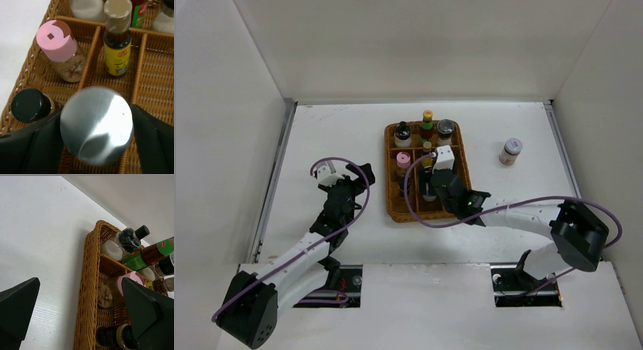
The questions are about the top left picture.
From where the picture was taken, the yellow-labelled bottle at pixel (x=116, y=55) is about 201 millimeters away.
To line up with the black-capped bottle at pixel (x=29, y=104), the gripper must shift left.
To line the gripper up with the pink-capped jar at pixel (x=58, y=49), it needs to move 54 millimeters left.
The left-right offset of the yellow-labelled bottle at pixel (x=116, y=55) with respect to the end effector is 21 millimeters right.
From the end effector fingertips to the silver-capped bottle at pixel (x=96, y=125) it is 47 millimeters.
